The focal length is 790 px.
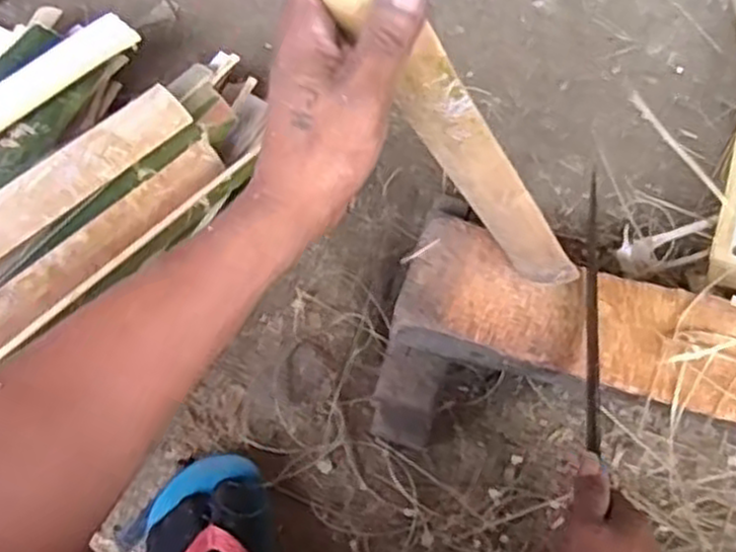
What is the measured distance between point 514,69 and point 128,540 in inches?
25.03

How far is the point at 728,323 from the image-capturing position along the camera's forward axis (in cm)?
66.8

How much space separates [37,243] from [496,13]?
1.918 ft

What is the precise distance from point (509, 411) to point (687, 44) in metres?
0.50

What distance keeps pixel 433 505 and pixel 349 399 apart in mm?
122

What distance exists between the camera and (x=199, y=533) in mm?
668

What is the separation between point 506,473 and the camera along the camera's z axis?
2.390 feet

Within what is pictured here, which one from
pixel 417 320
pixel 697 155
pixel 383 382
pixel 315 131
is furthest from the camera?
pixel 697 155

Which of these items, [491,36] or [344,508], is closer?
[344,508]

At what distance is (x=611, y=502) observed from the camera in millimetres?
567

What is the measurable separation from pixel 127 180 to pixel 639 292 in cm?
45.5

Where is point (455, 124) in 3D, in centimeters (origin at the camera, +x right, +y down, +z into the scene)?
(5.0, -8.7, 44.6)

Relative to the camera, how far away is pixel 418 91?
0.42 meters

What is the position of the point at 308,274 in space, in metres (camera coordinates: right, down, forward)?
(-0.058, -0.001, 0.788)

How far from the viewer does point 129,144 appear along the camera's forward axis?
682 mm

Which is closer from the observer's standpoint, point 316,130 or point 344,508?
point 316,130

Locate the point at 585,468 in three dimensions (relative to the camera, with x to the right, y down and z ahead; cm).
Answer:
(15.7, 13.8, 57.1)

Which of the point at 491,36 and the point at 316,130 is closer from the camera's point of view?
the point at 316,130

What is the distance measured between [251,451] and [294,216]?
1.375 ft

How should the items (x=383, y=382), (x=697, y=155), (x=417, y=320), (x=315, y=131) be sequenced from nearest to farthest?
(x=315, y=131), (x=417, y=320), (x=383, y=382), (x=697, y=155)

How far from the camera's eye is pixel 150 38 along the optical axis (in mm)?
859

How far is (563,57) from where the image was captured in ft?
2.98

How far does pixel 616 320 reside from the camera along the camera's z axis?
675 mm
